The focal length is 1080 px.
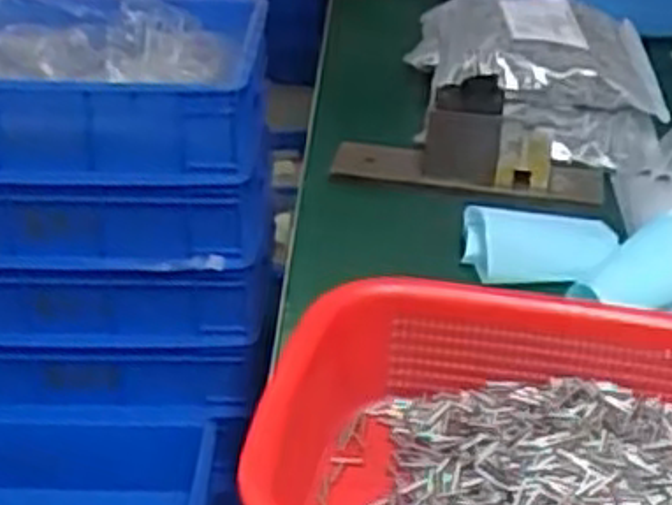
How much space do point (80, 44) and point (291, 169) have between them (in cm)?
104.1

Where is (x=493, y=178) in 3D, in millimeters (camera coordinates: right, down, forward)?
(121, -57, 822)

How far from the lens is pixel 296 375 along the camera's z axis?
561 millimetres

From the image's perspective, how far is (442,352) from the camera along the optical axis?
585 mm

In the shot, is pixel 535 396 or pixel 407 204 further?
pixel 407 204

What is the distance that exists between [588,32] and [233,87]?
0.35m

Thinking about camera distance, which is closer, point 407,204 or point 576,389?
point 576,389

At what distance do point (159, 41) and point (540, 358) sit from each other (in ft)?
2.42

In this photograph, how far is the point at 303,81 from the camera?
2.69 metres

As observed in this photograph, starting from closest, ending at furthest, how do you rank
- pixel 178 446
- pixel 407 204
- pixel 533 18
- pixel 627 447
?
pixel 627 447
pixel 407 204
pixel 533 18
pixel 178 446

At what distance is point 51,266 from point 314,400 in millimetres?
702

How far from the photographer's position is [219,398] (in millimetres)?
1263

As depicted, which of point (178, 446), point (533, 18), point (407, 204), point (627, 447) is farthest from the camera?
point (178, 446)

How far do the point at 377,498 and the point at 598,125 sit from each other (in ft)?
1.52

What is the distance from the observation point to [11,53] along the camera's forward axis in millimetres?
1289

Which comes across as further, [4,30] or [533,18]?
[4,30]

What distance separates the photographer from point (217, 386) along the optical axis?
4.127 ft

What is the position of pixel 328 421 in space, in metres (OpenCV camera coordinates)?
(-0.004, 0.089, 0.563)

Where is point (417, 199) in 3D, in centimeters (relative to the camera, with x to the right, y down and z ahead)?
(6.4, -4.1, 82.9)

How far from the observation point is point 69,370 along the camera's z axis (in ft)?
4.15

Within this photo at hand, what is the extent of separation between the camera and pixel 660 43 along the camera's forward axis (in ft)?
3.69

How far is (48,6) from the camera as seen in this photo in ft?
4.26

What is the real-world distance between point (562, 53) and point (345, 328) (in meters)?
0.43
